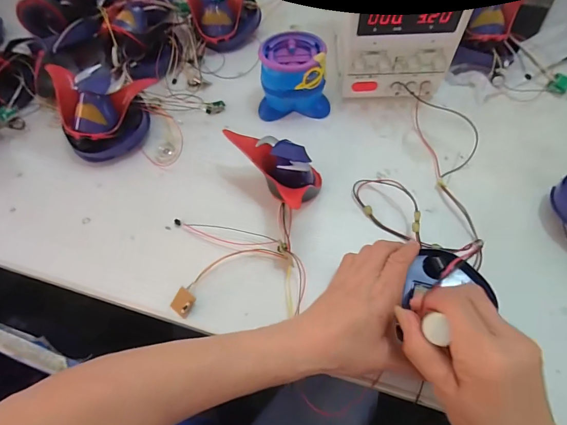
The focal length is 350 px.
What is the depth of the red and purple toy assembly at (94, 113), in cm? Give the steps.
Edges: (51, 81), (157, 81)
Physical span ≈ 13.5 cm
Apparent span = 157 - 51 = 106 px
Distance from the camera = focal length * physical span / apparent span = 350 * 13.5 / 106 = 44.6 cm
